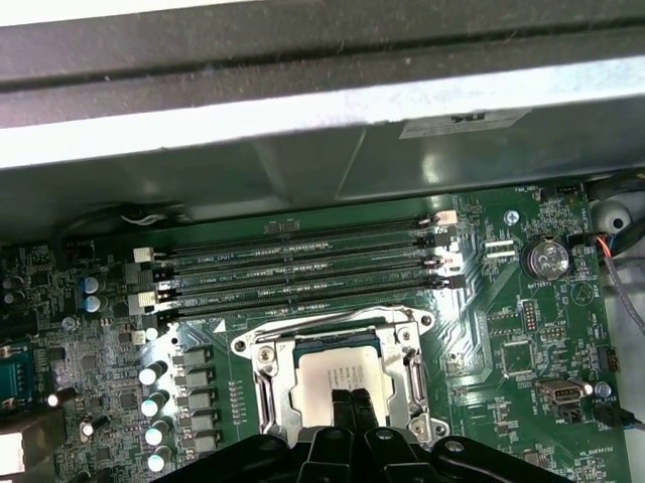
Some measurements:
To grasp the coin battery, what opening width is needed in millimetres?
I'd say 24 millimetres.
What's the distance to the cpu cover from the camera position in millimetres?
About 194 millimetres.
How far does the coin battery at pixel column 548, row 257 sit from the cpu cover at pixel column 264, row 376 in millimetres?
roughly 154 millimetres
